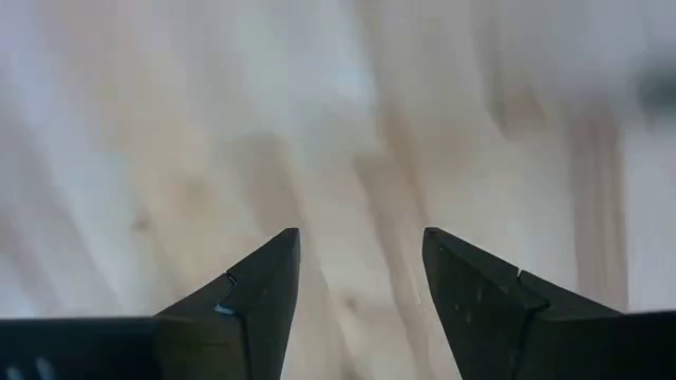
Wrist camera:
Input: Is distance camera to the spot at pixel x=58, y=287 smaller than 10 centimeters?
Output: No
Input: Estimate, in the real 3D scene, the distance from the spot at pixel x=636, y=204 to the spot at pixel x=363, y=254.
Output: Roughly 11.1 centimeters.
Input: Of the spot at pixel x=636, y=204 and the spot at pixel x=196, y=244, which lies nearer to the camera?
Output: That would be the spot at pixel x=636, y=204.
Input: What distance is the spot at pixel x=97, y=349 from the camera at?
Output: Around 3.5 centimeters.
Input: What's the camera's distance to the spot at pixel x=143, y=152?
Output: 16.8 centimeters or so.
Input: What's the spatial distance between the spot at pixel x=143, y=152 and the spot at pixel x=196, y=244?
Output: About 5.3 centimeters.
